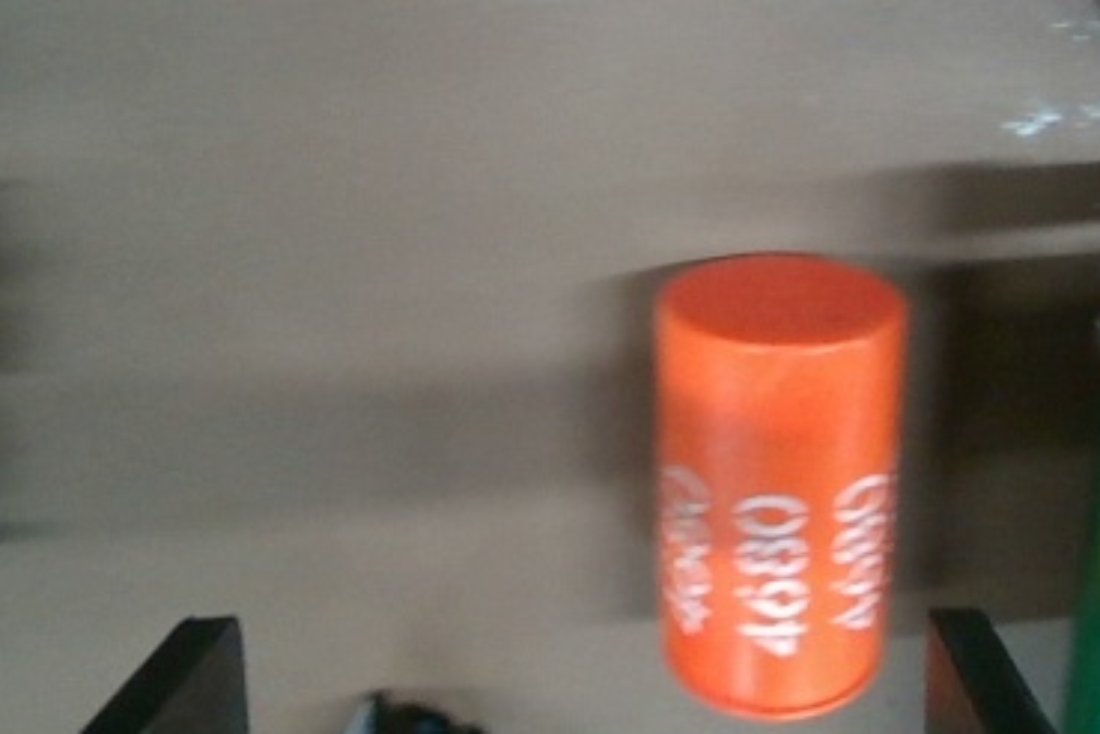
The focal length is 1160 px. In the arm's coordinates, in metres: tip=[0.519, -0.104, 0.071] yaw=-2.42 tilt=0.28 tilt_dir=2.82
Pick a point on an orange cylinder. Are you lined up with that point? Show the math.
Orange cylinder: pixel (779, 344)
Going straight down, the gripper lands at: (557, 376)
Offset right in the image ~ 0.037 m
Offset up in the image ~ 0.022 m
Image right, in the arm's axes = (cos(yaw), sin(yaw)) = (cos(-2.42), sin(-2.42)) = (-0.751, -0.661)
Image up, in the arm's axes = (-sin(yaw), cos(yaw)) = (0.661, -0.751)
Move = offset right * image right + offset up * image up = 0.037 * (-0.751, -0.661) + 0.022 * (0.661, -0.751) = (-0.013, -0.041) m
Goal = tip + move = (0.519, -0.104) + (-0.013, -0.041) = (0.506, -0.145) m
Distance to move = sqrt((-0.013)**2 + (-0.041)**2) = 0.043 m
Lined up (within 0.02 m)? 0.043 >= 0.02, so no
